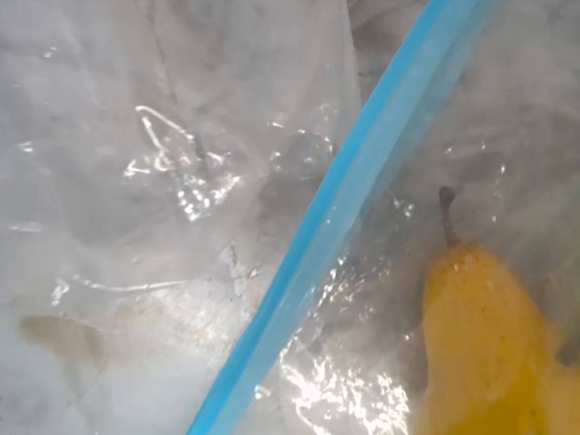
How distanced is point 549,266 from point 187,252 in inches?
5.17

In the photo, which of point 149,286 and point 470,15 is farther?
point 149,286

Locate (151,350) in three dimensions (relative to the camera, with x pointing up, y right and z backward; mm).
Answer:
(-44, -47, -169)

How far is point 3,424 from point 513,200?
0.198 meters

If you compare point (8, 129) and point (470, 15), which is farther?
point (8, 129)

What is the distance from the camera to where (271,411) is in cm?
16.5

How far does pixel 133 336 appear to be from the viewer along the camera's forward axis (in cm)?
16.9

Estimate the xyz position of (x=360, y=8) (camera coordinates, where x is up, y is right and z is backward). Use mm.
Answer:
(67, 25, -149)

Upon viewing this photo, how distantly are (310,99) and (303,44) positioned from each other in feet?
0.057

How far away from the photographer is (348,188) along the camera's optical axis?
0.494ft

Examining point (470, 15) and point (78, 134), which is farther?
point (78, 134)

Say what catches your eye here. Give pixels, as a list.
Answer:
- yellow pear (514,376)

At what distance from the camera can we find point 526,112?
14.4cm

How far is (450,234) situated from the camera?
0.151 m

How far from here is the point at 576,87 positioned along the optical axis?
0.461 feet

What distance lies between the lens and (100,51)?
0.161 metres

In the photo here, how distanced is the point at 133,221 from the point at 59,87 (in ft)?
0.155

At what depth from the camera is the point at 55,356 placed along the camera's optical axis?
0.173 m
